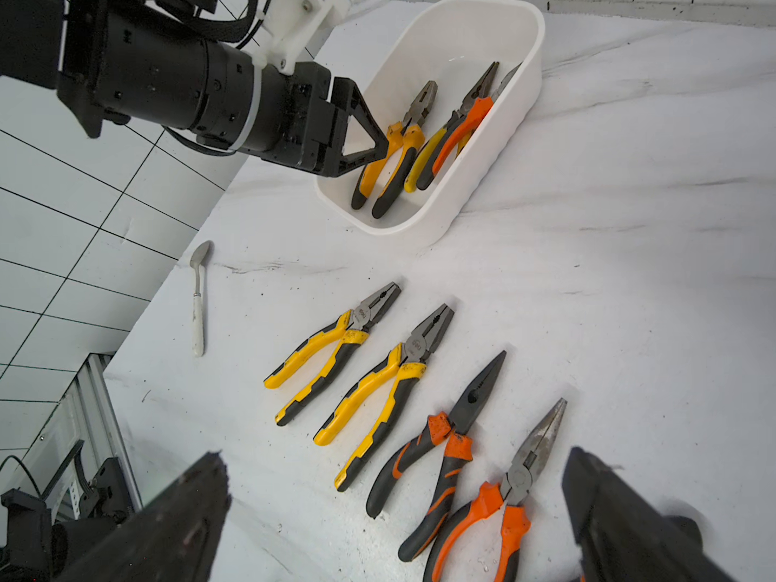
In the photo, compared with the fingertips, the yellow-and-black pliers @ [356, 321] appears higher.
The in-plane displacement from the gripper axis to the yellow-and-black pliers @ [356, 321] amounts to 1.7 inches to the left and 4.7 inches down.
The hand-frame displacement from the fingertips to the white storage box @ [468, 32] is 3.0 inches to the right, 4.9 inches up and 16.1 inches forward.
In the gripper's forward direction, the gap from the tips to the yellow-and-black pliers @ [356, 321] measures 9.4 inches.
